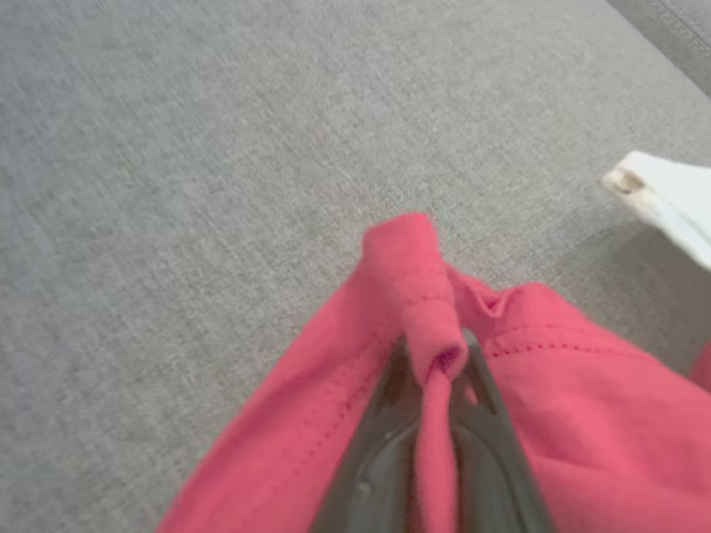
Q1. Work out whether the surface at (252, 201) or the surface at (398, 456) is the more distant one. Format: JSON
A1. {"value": "surface at (252, 201)"}

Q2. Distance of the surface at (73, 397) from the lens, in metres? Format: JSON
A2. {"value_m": 0.090}

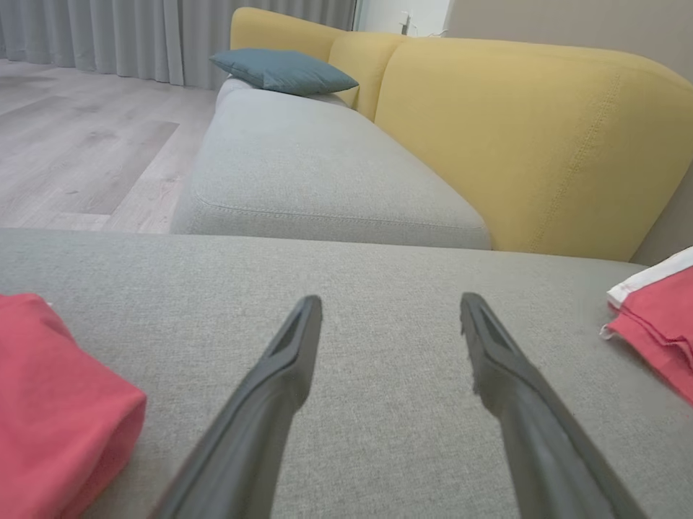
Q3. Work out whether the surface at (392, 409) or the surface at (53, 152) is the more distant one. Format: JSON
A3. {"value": "surface at (53, 152)"}

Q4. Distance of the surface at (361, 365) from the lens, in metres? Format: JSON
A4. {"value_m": 0.234}

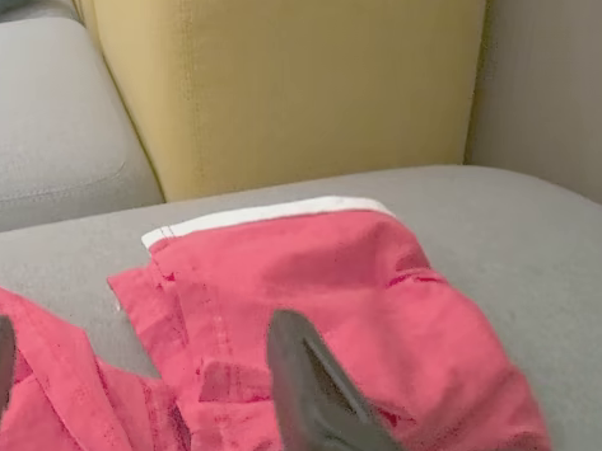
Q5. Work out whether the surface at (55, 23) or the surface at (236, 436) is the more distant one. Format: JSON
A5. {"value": "surface at (55, 23)"}

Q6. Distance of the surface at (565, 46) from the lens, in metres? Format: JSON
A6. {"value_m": 0.607}

